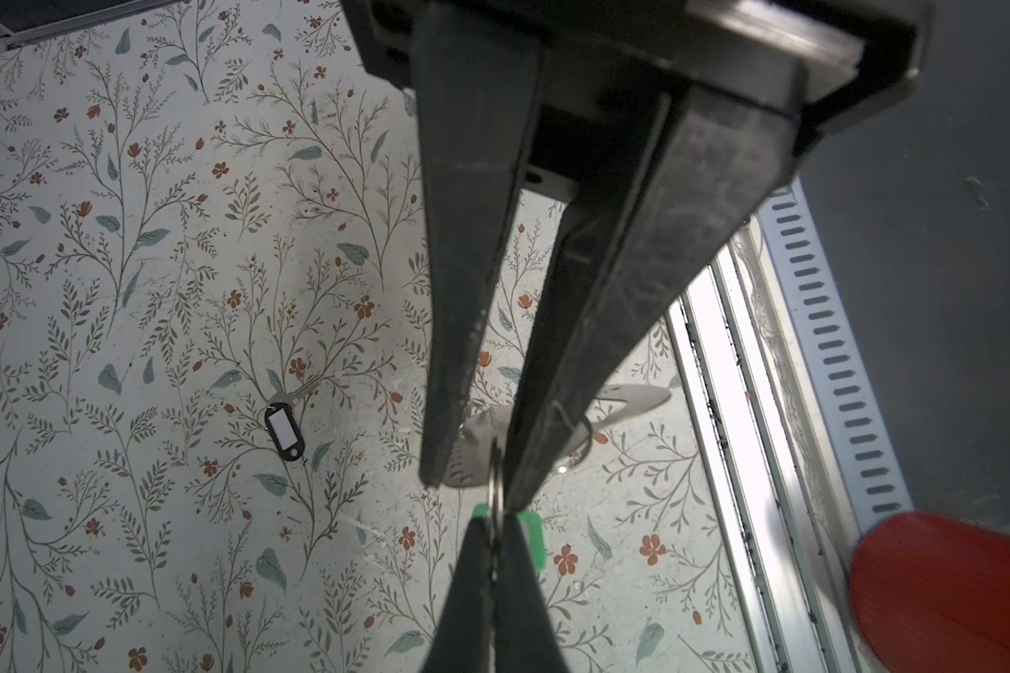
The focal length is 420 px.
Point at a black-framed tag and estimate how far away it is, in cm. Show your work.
Location: (281, 423)
Edges: (272, 403), (296, 460)
Size in pixels = √((296 − 272)² + (460 − 403)²) = 62 px
True size ≈ 4.9 cm
Distance = focal length × true size ÷ size in pixels = 420 × 4.9 ÷ 62 = 33.2 cm
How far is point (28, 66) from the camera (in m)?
0.475
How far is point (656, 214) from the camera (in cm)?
6.7
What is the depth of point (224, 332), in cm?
38.3
